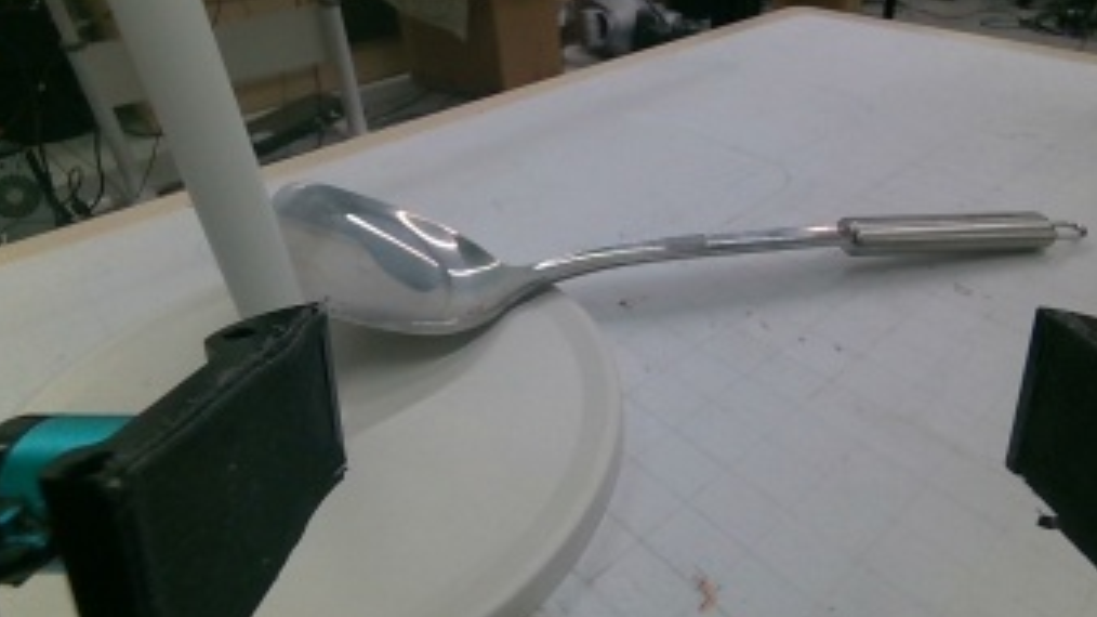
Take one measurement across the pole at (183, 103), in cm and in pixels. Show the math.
Actual size ≈ 1.8 cm
Opposite edges: (156, 115), (228, 85)
Size in pixels = √((228 − 156)² + (115 − 85)²) = 78 px
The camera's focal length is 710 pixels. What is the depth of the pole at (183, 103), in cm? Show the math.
Depth = focal length × actual size ÷ size in pixels = 710 × 1.8 ÷ 78 = 16.4 cm
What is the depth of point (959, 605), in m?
0.19
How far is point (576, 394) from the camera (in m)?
0.24
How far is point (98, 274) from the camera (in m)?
0.34
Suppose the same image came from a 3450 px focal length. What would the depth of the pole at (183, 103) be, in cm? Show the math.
Depth = focal length × actual size ÷ size in pixels = 3450 × 1.8 ÷ 78 = 79.6 cm
